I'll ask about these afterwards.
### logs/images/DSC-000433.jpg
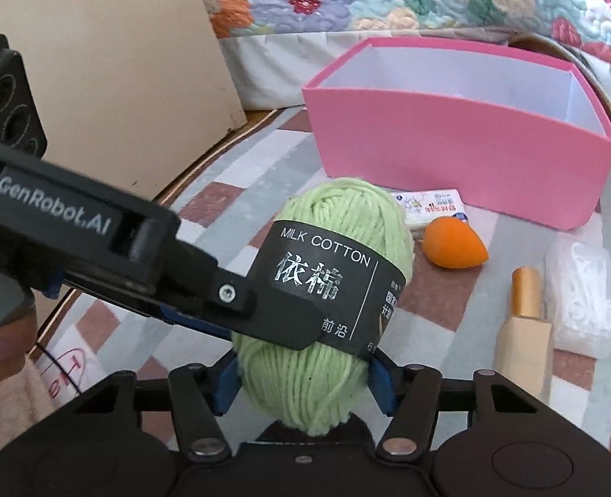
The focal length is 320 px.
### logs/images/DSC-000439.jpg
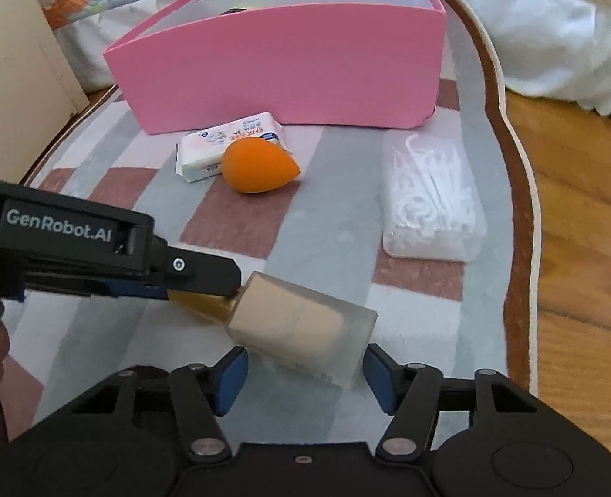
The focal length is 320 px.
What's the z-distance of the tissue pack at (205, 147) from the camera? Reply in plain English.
The tissue pack at (205, 147) sits 9 in from the camera.
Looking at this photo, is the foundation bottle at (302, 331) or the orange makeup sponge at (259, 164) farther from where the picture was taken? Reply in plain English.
In this photo, of the foundation bottle at (302, 331) and the orange makeup sponge at (259, 164), the more distant one is the orange makeup sponge.
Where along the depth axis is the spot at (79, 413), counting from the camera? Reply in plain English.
The range from the camera to the spot at (79, 413) is 2 in.
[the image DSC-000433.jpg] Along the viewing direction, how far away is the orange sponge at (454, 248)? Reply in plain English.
The camera sees the orange sponge at (454, 248) at a depth of 9 in.
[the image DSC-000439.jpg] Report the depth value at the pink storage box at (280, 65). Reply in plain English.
The estimated depth of the pink storage box at (280, 65) from the camera is 9 in.
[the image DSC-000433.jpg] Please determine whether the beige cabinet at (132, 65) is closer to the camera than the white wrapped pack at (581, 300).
no
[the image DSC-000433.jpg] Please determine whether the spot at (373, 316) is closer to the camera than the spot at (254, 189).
yes
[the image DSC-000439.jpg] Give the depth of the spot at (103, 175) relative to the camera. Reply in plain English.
Seen from the camera, the spot at (103, 175) lies at a depth of 11 in.
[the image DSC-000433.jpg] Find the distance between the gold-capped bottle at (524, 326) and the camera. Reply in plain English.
Looking through the camera, the gold-capped bottle at (524, 326) is about 6 in away.
